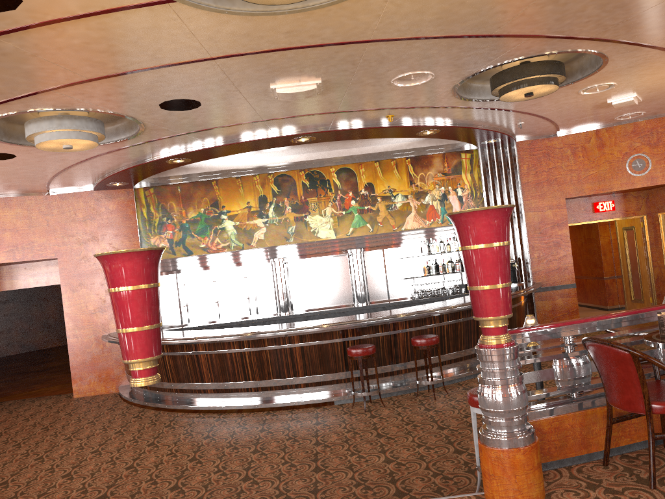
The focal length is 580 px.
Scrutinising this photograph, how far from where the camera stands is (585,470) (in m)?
3.48

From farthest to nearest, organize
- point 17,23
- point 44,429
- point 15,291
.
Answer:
point 15,291 → point 44,429 → point 17,23

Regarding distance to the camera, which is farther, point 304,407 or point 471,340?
point 471,340

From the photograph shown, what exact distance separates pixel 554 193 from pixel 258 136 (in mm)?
5596

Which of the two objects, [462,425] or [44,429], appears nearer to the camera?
[462,425]

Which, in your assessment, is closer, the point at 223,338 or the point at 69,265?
the point at 223,338

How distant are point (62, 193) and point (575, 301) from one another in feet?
30.3

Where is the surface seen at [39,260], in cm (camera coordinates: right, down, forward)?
(-511, 5, 1003)

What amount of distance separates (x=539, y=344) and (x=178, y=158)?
18.5 feet

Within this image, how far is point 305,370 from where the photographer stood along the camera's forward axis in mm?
7516

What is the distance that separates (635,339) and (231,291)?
7.81 metres

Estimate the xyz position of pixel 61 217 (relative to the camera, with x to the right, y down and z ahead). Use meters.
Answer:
(-4.73, -0.69, 10.05)

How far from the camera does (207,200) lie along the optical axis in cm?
1040

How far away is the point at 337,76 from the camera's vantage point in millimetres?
5585

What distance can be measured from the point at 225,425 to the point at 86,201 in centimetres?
524

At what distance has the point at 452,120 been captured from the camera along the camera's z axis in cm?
815

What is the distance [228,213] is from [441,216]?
12.7 feet

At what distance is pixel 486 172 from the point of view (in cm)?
1039

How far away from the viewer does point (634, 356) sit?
311 cm

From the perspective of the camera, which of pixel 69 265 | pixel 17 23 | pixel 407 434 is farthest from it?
pixel 69 265

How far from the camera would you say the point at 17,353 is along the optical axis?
64.7 feet

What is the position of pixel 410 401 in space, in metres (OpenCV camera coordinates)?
(0.97, 1.77, 7.11)

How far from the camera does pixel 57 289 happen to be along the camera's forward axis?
21.0 metres
